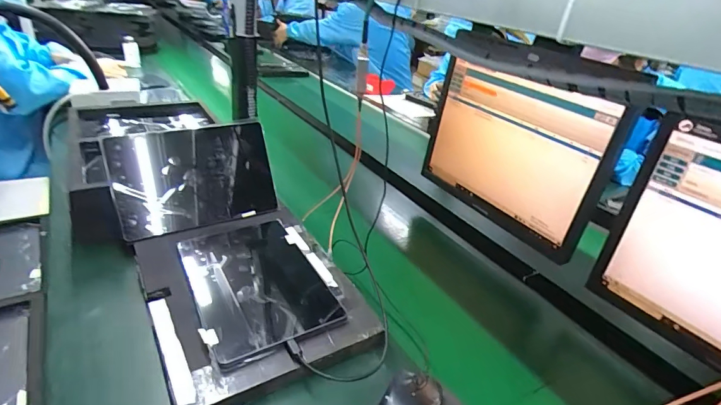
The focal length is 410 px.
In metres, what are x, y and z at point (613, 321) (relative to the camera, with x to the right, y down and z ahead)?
(0.407, 0.191, 0.657)

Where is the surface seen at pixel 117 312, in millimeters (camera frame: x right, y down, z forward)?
(-316, 143, 530)

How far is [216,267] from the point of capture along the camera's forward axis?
0.578 meters

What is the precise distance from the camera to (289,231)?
67.5 cm

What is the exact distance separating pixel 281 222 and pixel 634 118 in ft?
1.788

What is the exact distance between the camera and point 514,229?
75.9 cm

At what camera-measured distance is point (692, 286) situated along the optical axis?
548 millimetres

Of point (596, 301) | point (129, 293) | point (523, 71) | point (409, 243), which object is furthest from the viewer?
point (409, 243)

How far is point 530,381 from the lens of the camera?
540 millimetres

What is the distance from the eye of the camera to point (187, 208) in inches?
26.21

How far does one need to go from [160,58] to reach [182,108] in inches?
32.46

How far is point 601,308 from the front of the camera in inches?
26.33

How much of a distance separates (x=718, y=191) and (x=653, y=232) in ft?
0.300

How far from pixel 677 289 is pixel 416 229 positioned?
18.21 inches

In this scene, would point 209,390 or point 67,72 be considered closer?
point 209,390

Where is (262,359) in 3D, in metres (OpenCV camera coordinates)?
(-0.112, 0.180, 0.469)

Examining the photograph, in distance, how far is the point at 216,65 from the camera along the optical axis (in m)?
1.727

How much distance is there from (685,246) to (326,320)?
48.4 centimetres

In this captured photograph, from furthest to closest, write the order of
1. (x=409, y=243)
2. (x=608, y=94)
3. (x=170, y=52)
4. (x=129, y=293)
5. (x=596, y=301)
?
1. (x=170, y=52)
2. (x=409, y=243)
3. (x=596, y=301)
4. (x=129, y=293)
5. (x=608, y=94)

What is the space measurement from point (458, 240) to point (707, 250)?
40.7cm

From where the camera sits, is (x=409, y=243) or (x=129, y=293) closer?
(x=129, y=293)

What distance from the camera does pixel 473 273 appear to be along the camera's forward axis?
837mm

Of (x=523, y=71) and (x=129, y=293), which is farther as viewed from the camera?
(x=129, y=293)
